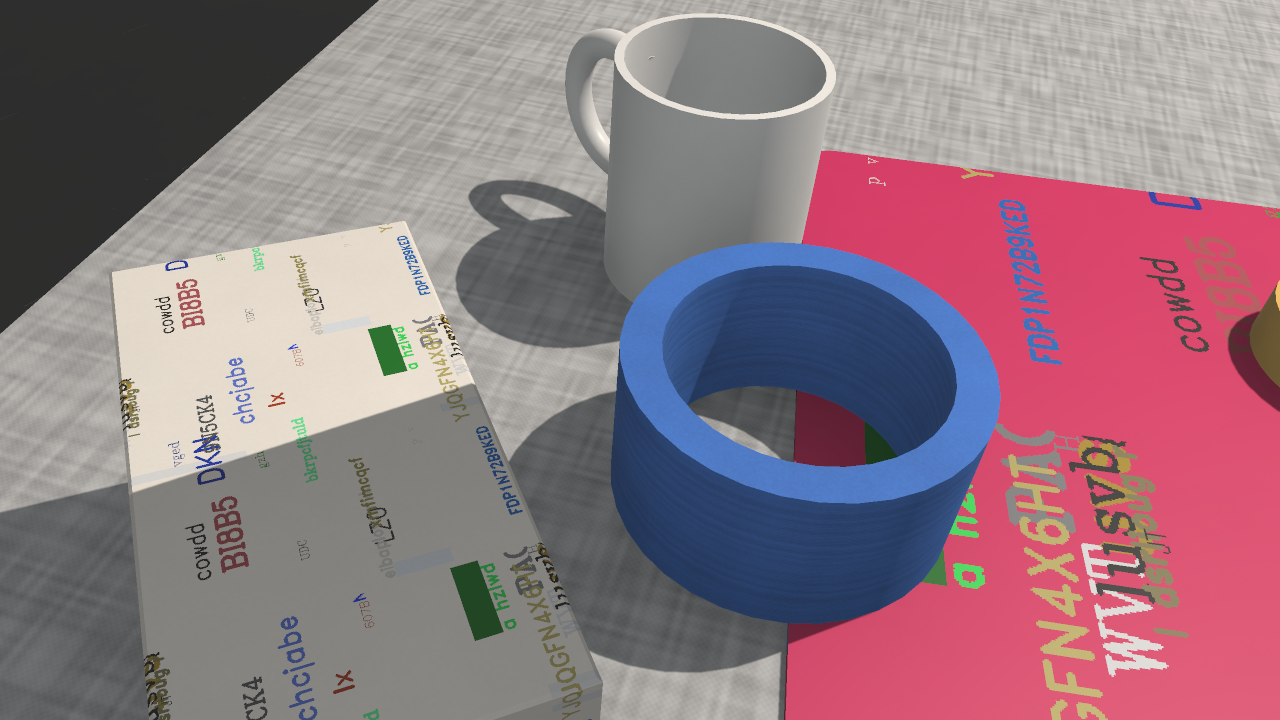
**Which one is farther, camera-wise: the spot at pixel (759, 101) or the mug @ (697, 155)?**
the spot at pixel (759, 101)

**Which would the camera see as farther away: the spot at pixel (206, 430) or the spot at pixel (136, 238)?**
the spot at pixel (136, 238)

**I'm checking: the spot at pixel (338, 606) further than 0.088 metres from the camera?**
yes

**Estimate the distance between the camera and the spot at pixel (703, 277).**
0.293 metres

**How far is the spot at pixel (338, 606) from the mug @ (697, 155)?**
0.180 metres

